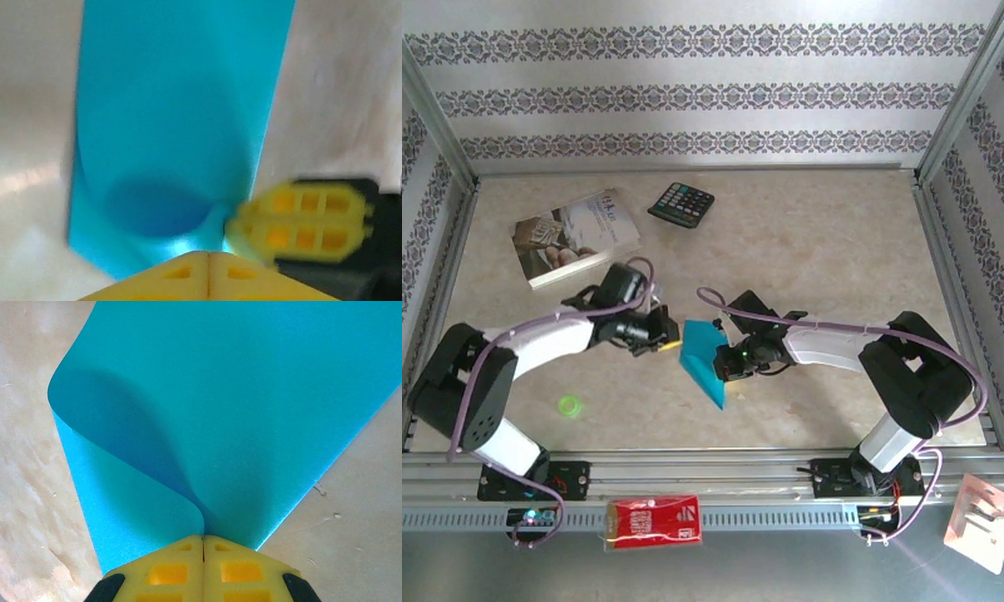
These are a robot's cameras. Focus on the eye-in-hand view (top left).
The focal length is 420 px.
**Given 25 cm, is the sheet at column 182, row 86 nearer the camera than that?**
Yes.

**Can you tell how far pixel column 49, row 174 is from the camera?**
That's 12.8 cm.

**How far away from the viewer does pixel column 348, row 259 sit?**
Around 15.8 cm.

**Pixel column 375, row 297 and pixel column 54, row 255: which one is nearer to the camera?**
Pixel column 54, row 255.

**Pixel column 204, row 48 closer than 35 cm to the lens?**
Yes.

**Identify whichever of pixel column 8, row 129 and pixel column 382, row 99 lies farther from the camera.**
Pixel column 382, row 99, by depth.

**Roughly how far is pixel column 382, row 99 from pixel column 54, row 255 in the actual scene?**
Close to 24.0 cm.

